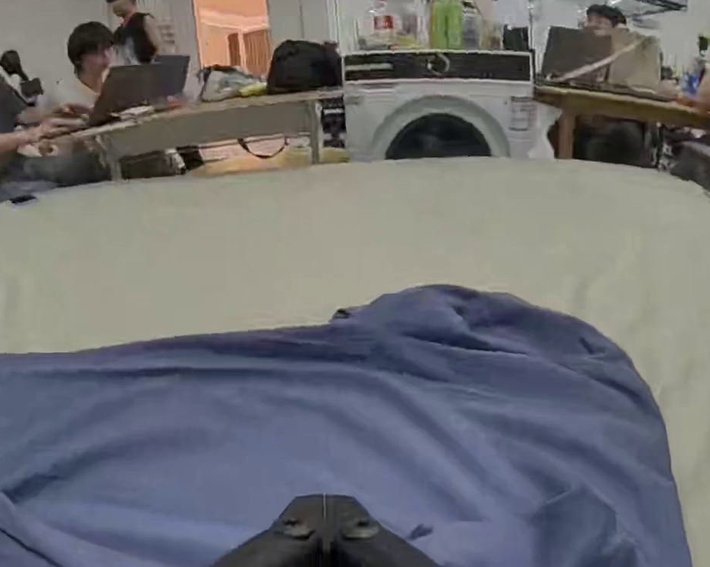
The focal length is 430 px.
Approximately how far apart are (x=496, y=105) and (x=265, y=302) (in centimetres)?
113.3

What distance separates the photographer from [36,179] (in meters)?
1.269

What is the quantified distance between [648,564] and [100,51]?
216.0 cm

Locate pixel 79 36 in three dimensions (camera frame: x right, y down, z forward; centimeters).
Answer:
(-115.6, -109.5, 143.0)

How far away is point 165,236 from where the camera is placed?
611 mm

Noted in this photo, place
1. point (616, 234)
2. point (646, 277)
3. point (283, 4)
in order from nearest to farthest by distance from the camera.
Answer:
point (646, 277)
point (616, 234)
point (283, 4)

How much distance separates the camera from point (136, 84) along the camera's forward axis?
4.050 feet

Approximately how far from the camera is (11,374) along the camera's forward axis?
0.983 feet

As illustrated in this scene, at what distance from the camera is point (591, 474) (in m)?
0.200

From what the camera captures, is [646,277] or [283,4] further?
[283,4]

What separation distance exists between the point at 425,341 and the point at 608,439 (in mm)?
137

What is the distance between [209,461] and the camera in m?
0.226

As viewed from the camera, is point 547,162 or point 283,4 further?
point 283,4

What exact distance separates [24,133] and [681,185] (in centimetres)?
200.5

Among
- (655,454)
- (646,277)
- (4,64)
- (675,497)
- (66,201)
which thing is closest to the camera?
(675,497)

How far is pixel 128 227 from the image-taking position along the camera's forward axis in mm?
682

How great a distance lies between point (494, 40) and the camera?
1.259 m

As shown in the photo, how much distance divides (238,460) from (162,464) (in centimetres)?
4.6

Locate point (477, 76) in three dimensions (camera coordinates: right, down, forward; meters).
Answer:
(0.379, -0.632, 1.205)

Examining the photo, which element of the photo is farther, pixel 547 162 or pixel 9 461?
pixel 547 162

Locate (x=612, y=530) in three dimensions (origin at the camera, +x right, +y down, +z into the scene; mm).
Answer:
(125, 114, 162)

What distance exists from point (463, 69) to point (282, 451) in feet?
4.190

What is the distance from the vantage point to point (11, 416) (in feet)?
0.825
